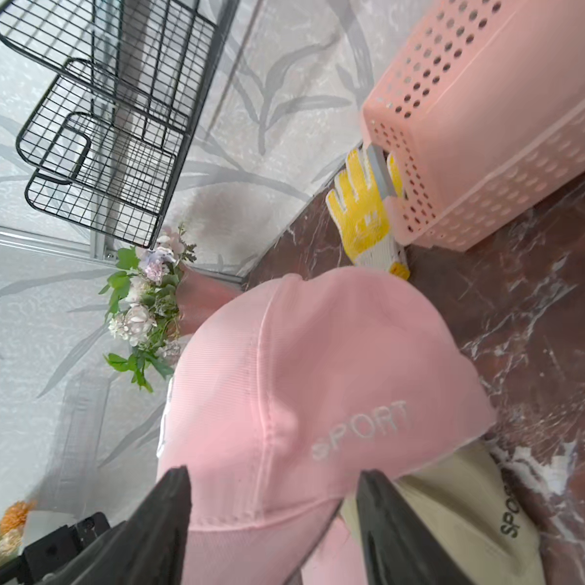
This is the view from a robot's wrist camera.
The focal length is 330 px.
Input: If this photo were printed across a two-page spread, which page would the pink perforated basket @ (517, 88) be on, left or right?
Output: Right.
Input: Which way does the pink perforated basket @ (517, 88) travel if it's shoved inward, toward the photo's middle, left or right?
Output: Left.
